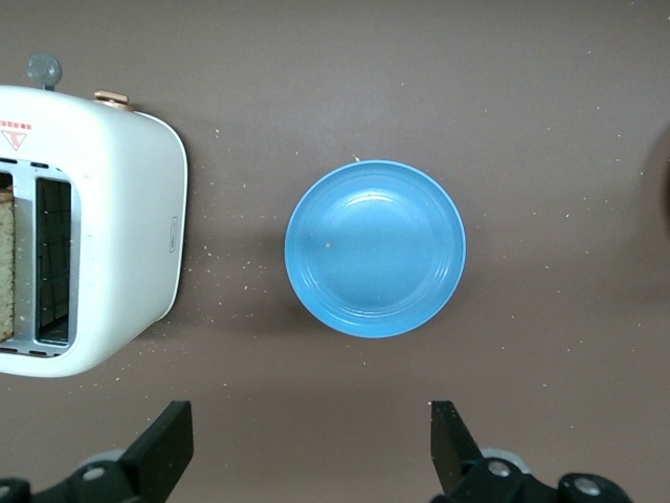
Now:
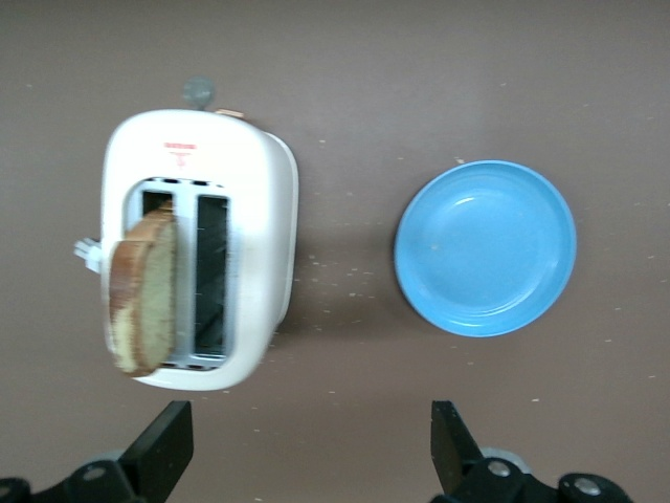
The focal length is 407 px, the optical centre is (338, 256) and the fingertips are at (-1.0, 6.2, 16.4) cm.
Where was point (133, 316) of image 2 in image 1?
out of view
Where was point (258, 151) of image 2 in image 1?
[101, 136]
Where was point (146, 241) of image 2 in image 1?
out of view
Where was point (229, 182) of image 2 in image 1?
[69, 166]
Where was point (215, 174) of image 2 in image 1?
[53, 157]
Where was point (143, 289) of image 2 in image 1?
out of view
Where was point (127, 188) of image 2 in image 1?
out of view
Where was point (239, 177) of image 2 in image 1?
[80, 161]
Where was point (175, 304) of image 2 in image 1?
[14, 288]
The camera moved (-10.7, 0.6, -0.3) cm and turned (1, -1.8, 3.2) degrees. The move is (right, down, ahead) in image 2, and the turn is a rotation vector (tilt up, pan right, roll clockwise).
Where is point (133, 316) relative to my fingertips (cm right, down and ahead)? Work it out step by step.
Match in image 1: out of view, so can't triangulate
Depth ~ 24.5 cm
Right of the camera = (x - centre x) * depth / focal length = (133 - 338) * 24.5 / 407 = -12.3 cm
Down from the camera = (y - centre y) * depth / focal length = (316 - 256) * 24.5 / 407 = 3.6 cm
From the fingertips = (right, down, depth) - fingertips = (-12.3, 3.6, 24.5) - (-1.0, 6.2, 16.4) = (-11.3, -2.6, 8.1) cm
Would closing now pinch that exact spot? no
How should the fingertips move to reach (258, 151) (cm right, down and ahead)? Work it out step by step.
Match in image 1: (101, 136)
Lens distortion: small
Without the rotation = (101, 136) rotated by (-1, 1.8, -3.2) degrees = (113, 158)
Disparity in x = 113 - 258 = -145 px
Pixels from centre = 113 - 338 = -225 px
Depth = (focal length * move right - pixels from centre * move ahead) / disparity = (407 * (-10.7) - (-225) * (-0.3)) / (-145) = (-4354.9 - 67.5) / (-145) = -4422.4 / (-145) = 30.5 cm
Right of the camera = (x - centre x) * depth / focal length = (258 - 338) * 30.5 / 407 = -6.0 cm
Down from the camera = (y - centre y) * depth / focal length = (151 - 256) * 30.5 / 407 = -7.9 cm
From the fingertips = (right, down, depth) - fingertips = (-6.0, -7.9, 30.5) - (-1.0, 6.2, 16.4) = (-5.0, -14.1, 14.1) cm
Would closing now pinch that exact spot? no
